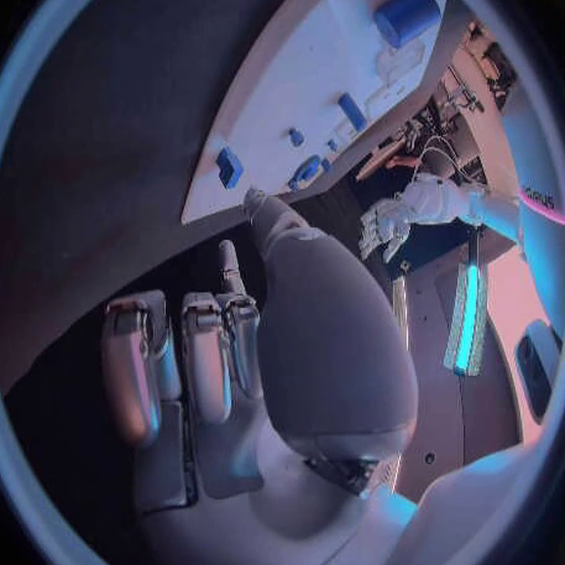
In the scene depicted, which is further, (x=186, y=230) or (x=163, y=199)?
(x=186, y=230)

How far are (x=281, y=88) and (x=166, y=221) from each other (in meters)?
0.17

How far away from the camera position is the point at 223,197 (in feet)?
0.67

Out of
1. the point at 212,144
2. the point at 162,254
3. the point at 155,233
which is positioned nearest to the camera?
the point at 212,144

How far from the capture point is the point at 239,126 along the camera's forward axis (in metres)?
0.10

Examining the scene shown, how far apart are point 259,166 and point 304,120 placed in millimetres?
73

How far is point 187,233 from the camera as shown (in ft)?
0.73

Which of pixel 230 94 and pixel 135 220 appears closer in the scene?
pixel 230 94

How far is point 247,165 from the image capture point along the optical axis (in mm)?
171

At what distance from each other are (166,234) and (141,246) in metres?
0.04

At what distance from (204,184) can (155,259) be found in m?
0.14

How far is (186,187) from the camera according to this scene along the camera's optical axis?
145 millimetres

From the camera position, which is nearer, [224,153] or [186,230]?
[224,153]

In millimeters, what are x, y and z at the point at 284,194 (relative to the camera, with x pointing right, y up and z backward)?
(8, 183, -412)

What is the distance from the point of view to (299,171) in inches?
11.35

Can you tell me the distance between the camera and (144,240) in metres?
0.15

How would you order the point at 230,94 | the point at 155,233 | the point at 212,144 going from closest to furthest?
the point at 230,94 < the point at 212,144 < the point at 155,233

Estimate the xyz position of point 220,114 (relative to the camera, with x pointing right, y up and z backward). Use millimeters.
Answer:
(-46, 103, -96)

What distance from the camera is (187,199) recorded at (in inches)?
6.16

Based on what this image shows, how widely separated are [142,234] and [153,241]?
1.11 inches

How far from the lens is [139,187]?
0.321ft

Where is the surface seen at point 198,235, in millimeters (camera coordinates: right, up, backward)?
(-144, 64, -260)

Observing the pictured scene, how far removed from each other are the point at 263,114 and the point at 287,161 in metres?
0.13
